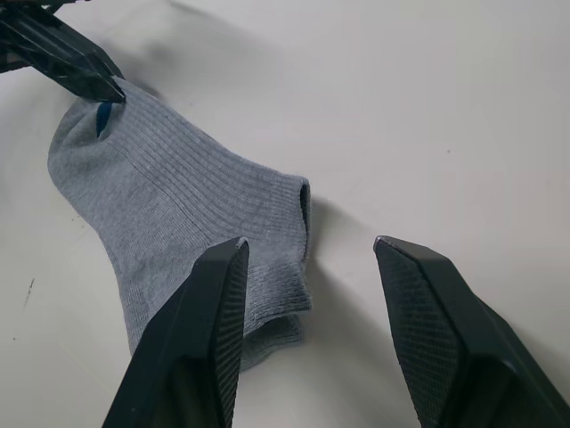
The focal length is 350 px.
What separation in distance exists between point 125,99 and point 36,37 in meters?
0.058

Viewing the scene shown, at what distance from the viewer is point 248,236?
14.6cm

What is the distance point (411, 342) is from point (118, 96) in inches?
8.45

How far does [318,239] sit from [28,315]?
6.75 inches

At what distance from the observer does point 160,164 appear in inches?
7.41

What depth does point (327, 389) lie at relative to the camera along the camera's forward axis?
4.68 inches

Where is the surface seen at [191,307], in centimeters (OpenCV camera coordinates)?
(-1.8, 1.8, 6.5)

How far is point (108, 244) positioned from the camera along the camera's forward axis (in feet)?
0.597

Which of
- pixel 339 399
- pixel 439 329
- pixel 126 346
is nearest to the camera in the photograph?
pixel 439 329

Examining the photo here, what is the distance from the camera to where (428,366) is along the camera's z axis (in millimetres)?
68

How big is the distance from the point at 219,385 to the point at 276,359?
75mm

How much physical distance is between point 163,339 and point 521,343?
62mm

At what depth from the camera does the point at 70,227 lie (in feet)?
0.744

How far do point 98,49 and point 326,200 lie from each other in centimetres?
17.4

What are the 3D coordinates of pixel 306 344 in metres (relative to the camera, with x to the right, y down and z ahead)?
(0.008, 0.049, 0.131)

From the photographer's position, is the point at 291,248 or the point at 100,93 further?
the point at 100,93

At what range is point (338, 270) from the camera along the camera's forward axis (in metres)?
0.146

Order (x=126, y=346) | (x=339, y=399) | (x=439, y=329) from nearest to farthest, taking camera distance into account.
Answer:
(x=439, y=329) < (x=339, y=399) < (x=126, y=346)

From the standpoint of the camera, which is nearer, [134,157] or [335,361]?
[335,361]

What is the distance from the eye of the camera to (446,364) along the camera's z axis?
2.43 inches

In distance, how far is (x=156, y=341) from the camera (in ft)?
0.198

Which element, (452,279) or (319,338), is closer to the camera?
(452,279)

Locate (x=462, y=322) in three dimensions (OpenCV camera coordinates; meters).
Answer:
(0.031, 0.019, 0.061)
